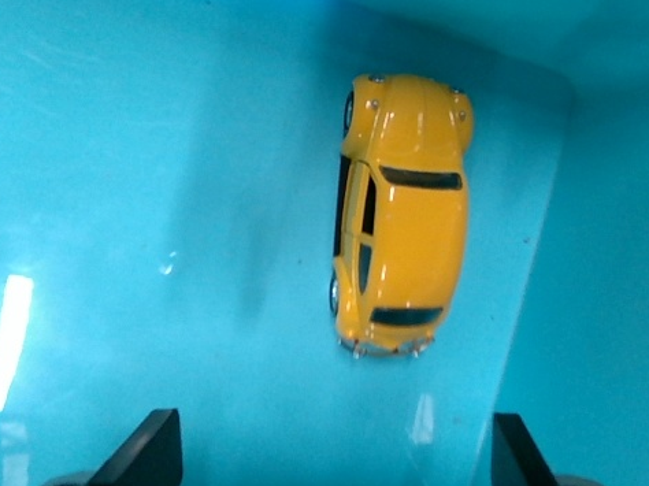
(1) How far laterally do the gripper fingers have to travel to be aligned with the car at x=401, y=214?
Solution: right 2.0 centimeters
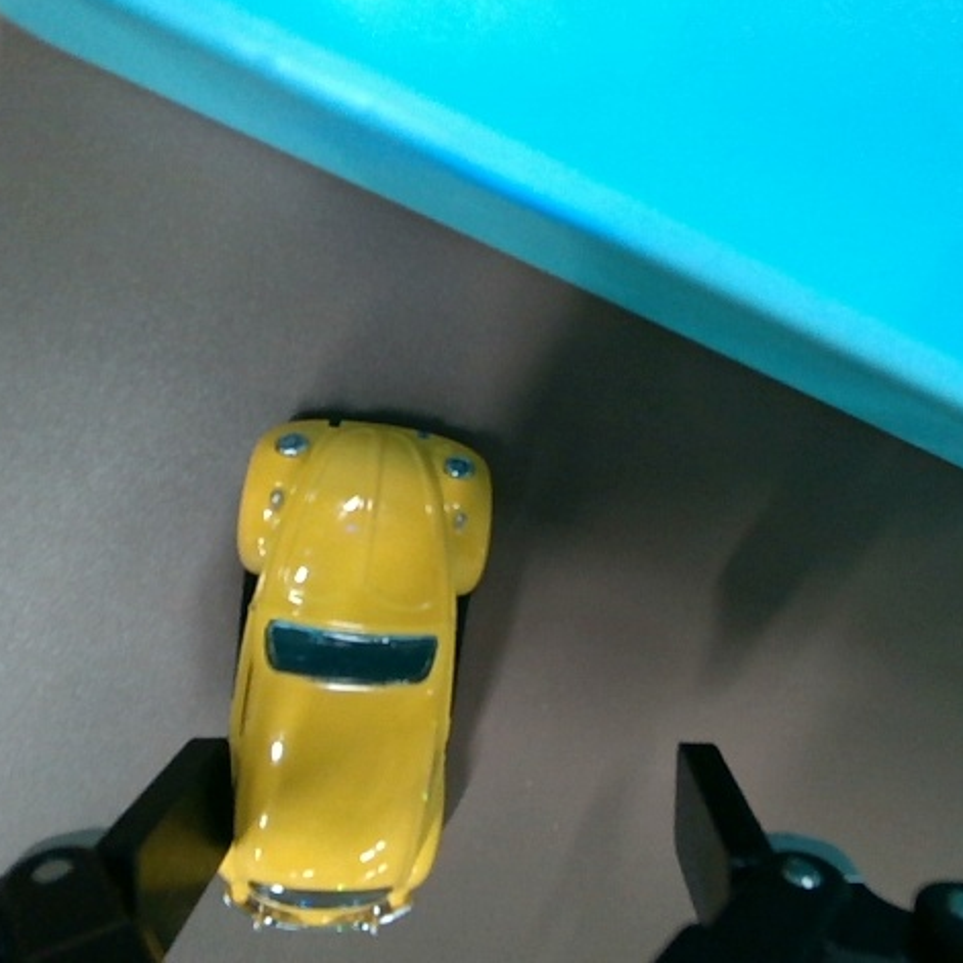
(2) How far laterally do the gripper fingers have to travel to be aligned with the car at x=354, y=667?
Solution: left 1.8 centimeters
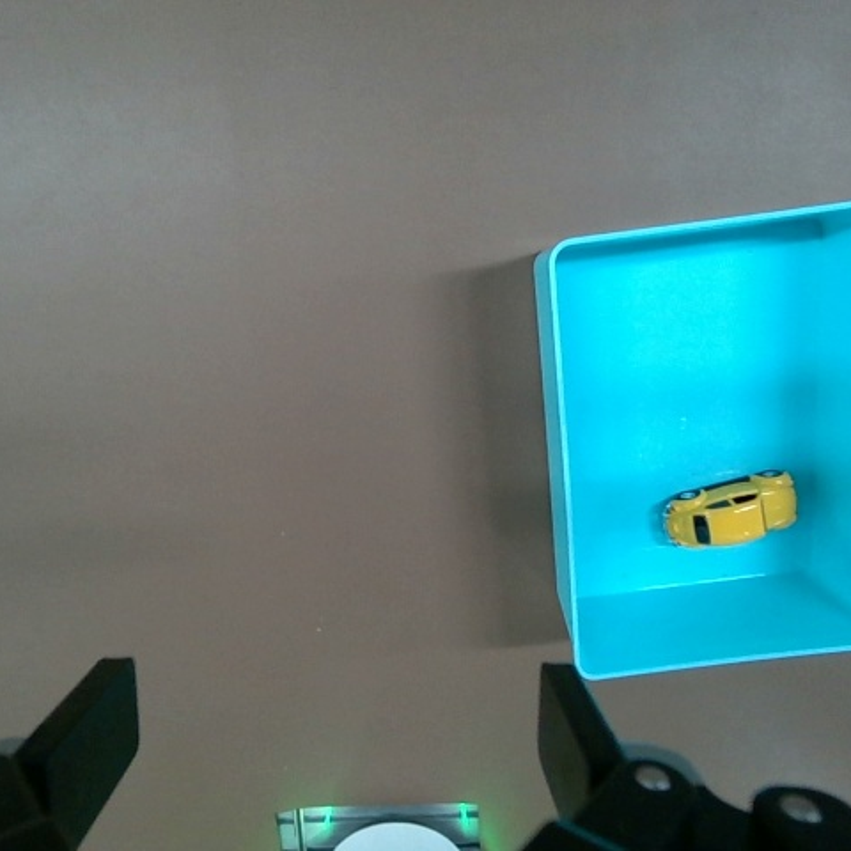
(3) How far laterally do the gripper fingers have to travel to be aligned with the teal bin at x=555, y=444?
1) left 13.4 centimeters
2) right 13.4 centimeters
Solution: 2
